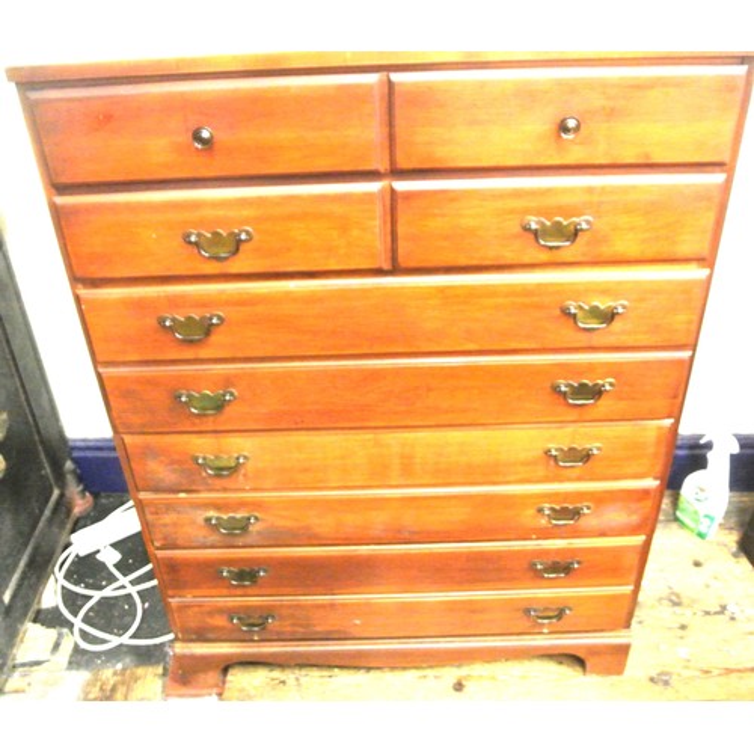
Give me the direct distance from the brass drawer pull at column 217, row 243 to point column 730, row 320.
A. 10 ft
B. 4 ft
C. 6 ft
B. 4 ft
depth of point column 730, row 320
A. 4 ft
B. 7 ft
B. 7 ft
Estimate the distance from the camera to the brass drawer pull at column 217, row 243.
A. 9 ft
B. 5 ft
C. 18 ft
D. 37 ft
B. 5 ft
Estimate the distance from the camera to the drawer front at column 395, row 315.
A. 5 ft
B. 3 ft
A. 5 ft
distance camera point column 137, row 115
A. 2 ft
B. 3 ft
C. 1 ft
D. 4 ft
D. 4 ft
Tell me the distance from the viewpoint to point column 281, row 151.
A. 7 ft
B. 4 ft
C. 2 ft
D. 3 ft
B. 4 ft
